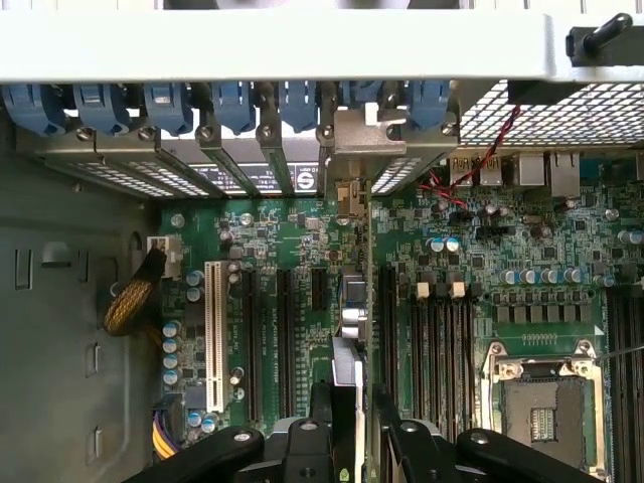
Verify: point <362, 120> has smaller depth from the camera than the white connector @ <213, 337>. Yes
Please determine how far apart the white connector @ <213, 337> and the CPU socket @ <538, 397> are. approx 20.0 centimeters
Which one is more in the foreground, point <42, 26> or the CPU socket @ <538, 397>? Should be point <42, 26>.
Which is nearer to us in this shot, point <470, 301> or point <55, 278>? Point <55, 278>, it seems.
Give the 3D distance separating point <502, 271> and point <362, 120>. Roughly 15.9 centimeters.
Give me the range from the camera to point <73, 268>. About 16.4 centimeters.
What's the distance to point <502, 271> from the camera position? Its depth is about 24.4 centimeters.
